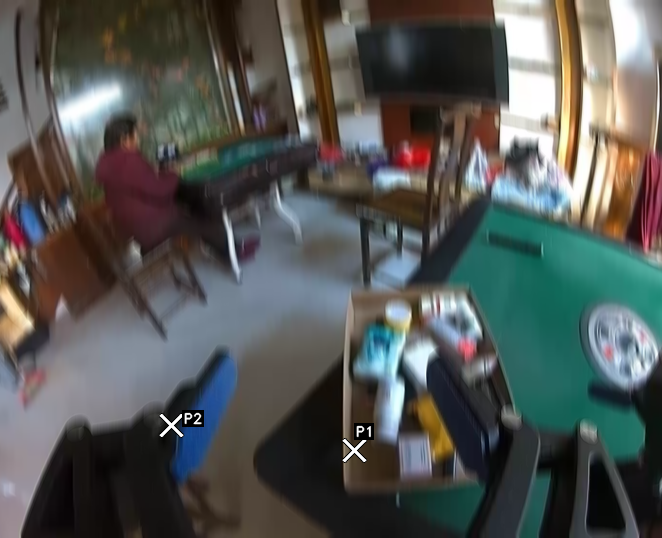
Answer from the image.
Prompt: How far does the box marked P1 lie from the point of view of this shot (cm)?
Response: about 29.1 cm

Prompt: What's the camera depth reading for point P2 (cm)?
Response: about 7.1 cm

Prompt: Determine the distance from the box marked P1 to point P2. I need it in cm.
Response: about 28.1 cm

